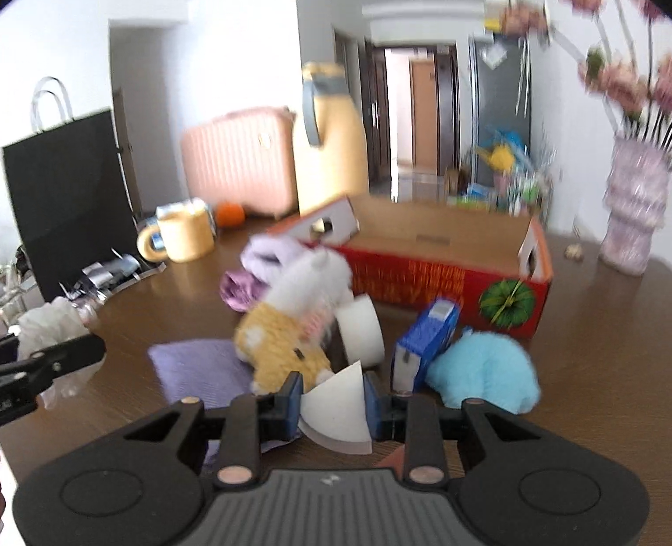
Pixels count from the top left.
the blue carton near (424,346) z distance from camera - 9 inches.
the surface at (587,437) z distance from camera - 7 inches.
the blue plush near (485,372) z distance from camera - 9 inches.
the purple satin scrunchie near (237,291) z distance from camera - 14 inches.
